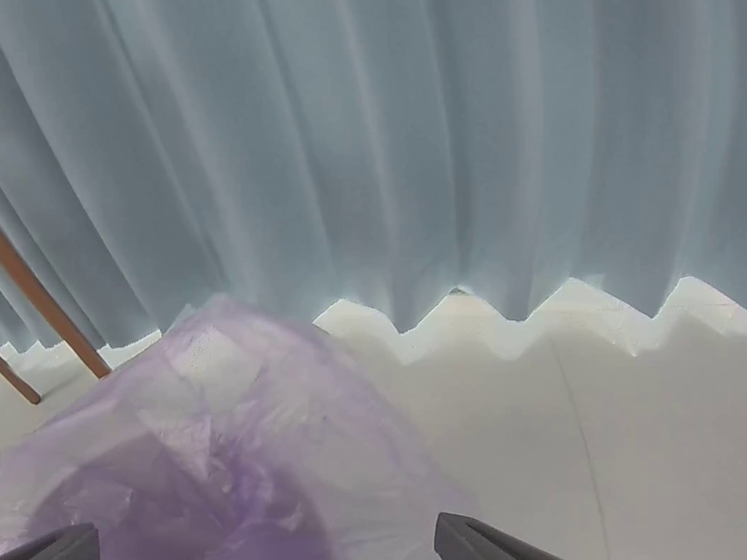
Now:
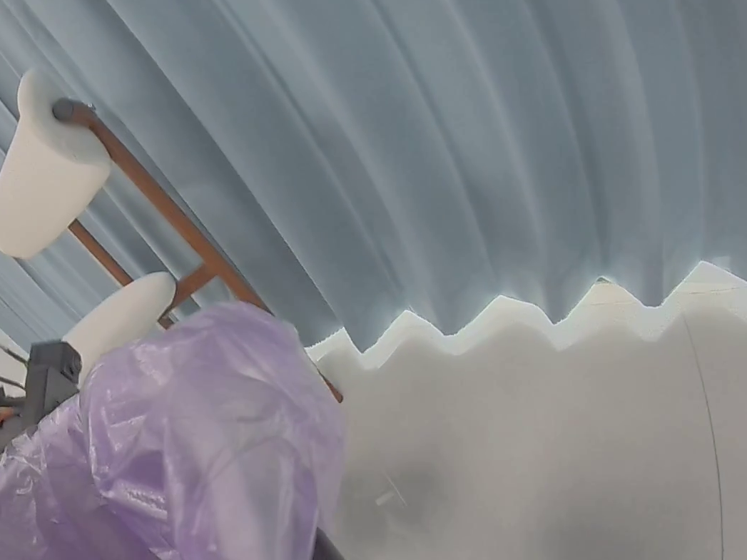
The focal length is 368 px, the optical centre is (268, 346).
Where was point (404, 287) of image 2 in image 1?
[230, 282]
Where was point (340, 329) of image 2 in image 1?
[154, 331]
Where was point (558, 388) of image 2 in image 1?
[402, 409]
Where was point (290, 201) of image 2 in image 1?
[98, 162]
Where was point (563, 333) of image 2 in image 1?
[410, 345]
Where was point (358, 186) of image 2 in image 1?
[181, 151]
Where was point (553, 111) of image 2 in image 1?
[425, 85]
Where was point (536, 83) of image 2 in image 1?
[410, 48]
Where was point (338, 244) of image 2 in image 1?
[154, 223]
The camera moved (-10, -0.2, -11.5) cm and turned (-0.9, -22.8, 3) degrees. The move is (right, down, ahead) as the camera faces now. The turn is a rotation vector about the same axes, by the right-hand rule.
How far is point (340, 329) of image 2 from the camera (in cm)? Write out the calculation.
Same point in image 1: (154, 331)
Lens distortion: small
With the camera's turn undone = (154, 331) rotated by (0.9, 22.8, -3) degrees = (303, 328)
Shift in x = 303 − 340 = -37 px
Pixels from centre = 303 − 268 = 35 px
Depth = (focal length × move right − pixels from centre × move ahead) / shift = (368 × (-10) − 35 × (-11.5)) / (-37) = (-3680 − (-402.5)) / (-37) = -3277.5 / (-37) = 88.6 cm
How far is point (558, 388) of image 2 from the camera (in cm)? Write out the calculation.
Same point in image 1: (402, 409)
Lens distortion: too large to triangulate
Depth by eye ≈ 48.3 cm
